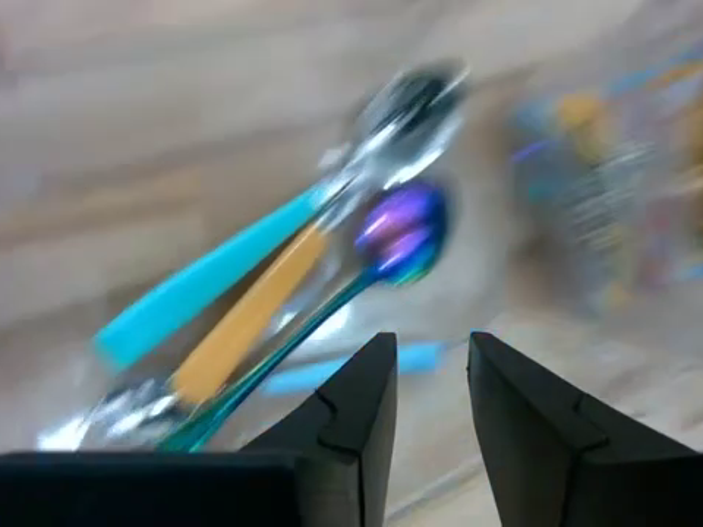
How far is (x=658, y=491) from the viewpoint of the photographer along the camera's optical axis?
0.041 metres

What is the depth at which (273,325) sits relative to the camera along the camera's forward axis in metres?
0.229

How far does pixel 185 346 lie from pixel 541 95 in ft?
0.761

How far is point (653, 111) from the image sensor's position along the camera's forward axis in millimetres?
216

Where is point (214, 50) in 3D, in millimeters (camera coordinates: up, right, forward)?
(95, -60, 216)

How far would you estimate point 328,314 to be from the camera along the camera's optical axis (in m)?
0.234

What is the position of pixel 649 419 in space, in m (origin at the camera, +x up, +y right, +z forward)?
(-0.108, 0.206, 0.307)

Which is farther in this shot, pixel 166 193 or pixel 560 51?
pixel 560 51

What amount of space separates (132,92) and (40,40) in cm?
3.6

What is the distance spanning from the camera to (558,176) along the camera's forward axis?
23.8 cm

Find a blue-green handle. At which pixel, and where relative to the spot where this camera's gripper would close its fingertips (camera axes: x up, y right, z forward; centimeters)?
(198, 286), offset (1.0, -8.5, 10.3)

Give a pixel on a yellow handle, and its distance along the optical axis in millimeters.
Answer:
(249, 316), 215 millimeters

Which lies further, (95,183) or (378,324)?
(378,324)

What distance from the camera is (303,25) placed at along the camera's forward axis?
226 millimetres

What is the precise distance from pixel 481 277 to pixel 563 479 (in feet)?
0.687

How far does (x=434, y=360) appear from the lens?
0.834 ft

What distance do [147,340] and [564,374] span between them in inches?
9.21

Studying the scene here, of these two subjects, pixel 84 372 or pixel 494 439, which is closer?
pixel 494 439

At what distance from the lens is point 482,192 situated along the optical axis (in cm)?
25.9
